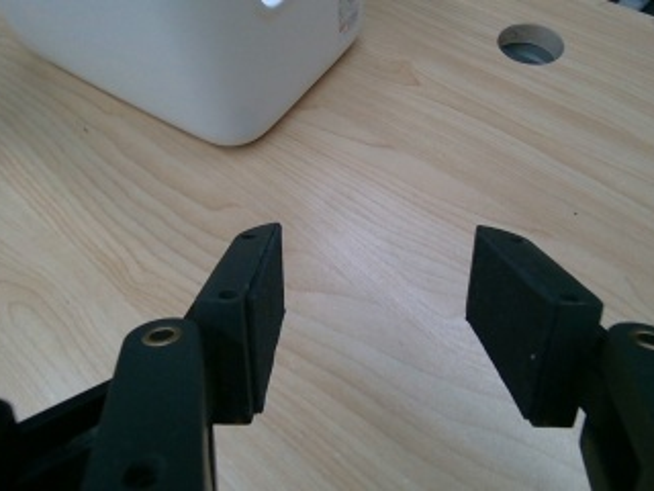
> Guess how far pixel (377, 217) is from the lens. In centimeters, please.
~26.9 centimeters
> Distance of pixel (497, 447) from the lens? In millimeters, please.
~202 millimeters
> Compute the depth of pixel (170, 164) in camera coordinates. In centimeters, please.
~30.3 centimeters
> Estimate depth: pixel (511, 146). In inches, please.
~11.3 inches
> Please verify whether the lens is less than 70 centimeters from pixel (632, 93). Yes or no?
yes
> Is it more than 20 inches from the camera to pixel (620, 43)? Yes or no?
no
